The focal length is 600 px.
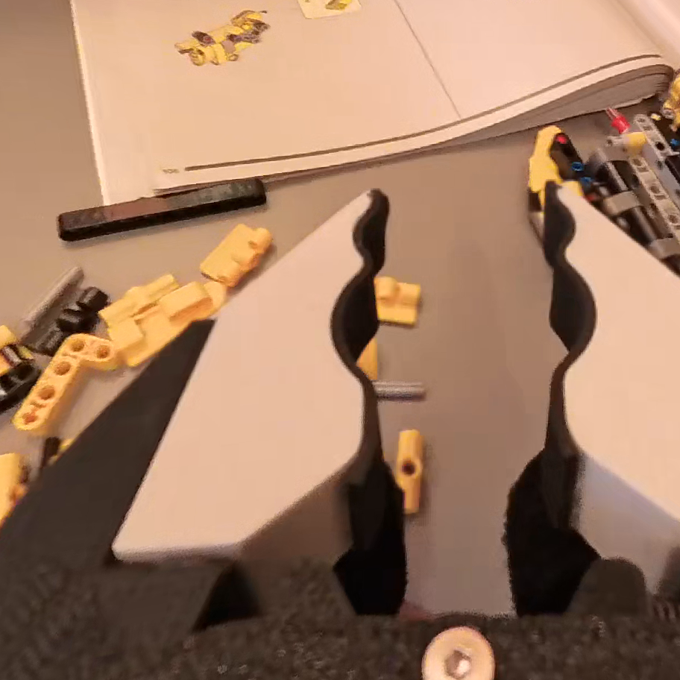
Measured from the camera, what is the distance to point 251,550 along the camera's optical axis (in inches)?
2.76

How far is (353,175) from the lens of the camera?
0.254 meters

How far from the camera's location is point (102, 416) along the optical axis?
0.087 m

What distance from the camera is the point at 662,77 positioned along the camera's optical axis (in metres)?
0.256

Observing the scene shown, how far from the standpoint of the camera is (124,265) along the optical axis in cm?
23.6

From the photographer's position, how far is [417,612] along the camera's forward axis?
185 millimetres

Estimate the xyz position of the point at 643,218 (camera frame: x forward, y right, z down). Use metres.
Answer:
(0.208, 0.117, -0.047)

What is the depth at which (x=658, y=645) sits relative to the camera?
5.1 cm

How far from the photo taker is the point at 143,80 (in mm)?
271

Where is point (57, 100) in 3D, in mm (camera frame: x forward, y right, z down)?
(269, -113, -103)

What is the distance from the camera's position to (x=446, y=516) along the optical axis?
195 mm
